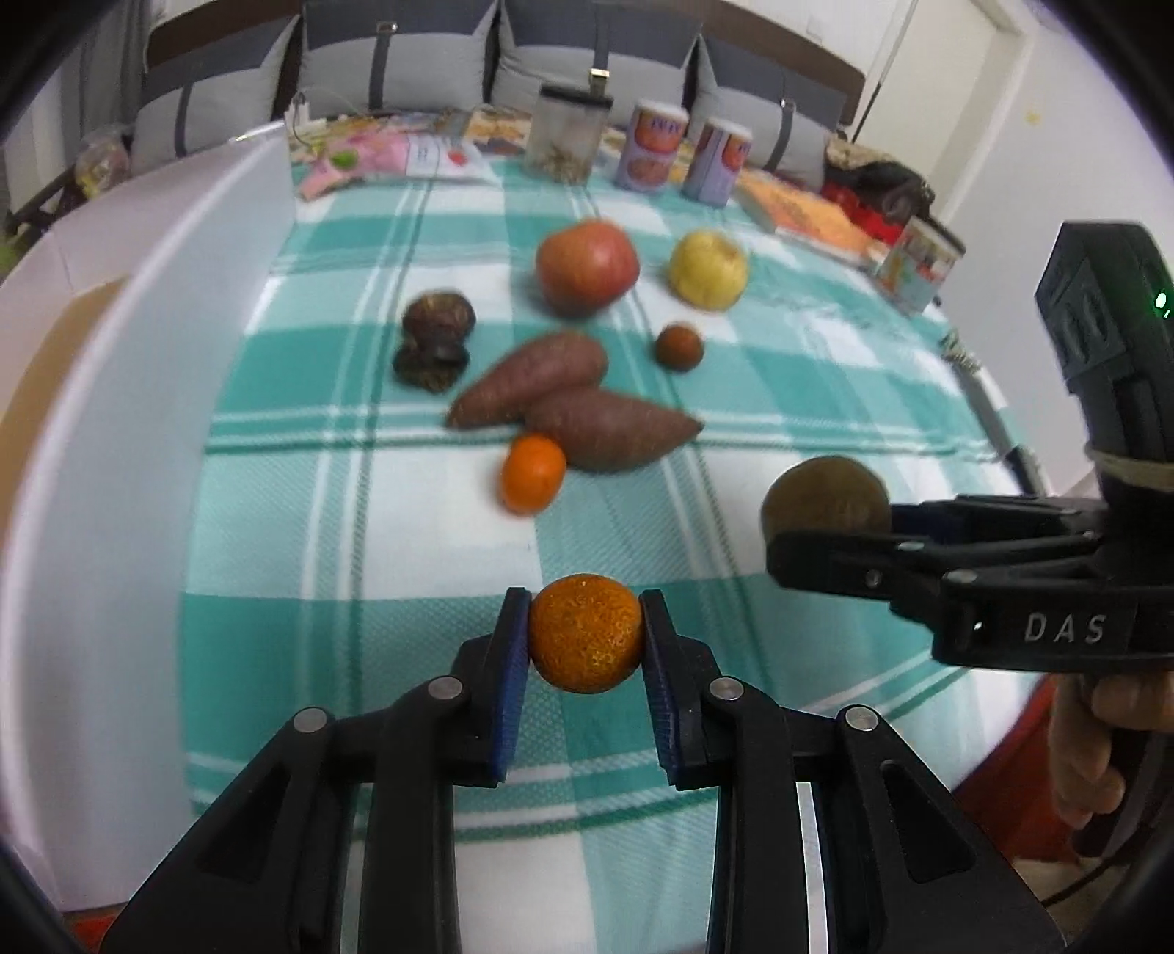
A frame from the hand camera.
Input: Does the jar fail to be farther from the camera than the red apple at column 585, row 266?
Output: no
Input: If both were equally far from the lens, would the red apple at column 585, row 266 block less of the view behind it than the small brown fruit at column 679, row 346?
Output: no
Input: Should the robot plan a wider path for the small brown fruit at column 679, row 346 than for the red apple at column 585, row 266?
Output: no
Input: Turn the image a quarter turn counterclockwise. Which of the jar or the smaller smooth orange at column 534, row 474 would then be further left?
Output: the jar
